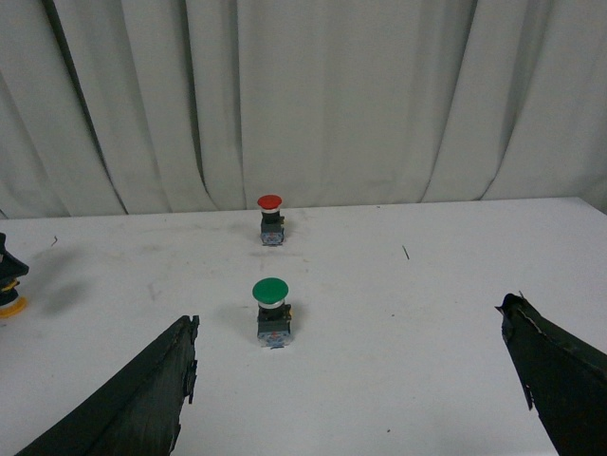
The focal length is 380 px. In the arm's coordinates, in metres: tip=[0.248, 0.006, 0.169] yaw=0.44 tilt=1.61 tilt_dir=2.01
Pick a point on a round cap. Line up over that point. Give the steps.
Round cap: at (270, 290)
Where the gripper would land: below the image
Gap right in the image ≈ -0.050 m
Gap up in the image ≈ 0.248 m
Image right, in the arm's axes = (cos(yaw), sin(yaw)) = (cos(0.44), sin(0.44)) = (0.905, 0.426)
Image up, in the arm's axes = (-sin(yaw), cos(yaw)) = (-0.426, 0.905)
Move = gap right * image right + gap up * image up = -0.050 * (0.905, 0.426) + 0.248 * (-0.426, 0.905) = (-0.151, 0.203) m
Goal = tip + move = (0.248, 0.006) + (-0.151, 0.203) = (0.097, 0.209) m
Length of the move = sqrt((-0.151)^2 + 0.203^2) = 0.253 m
Lined up already (within 0.02 m)? 0.253 >= 0.02, so no
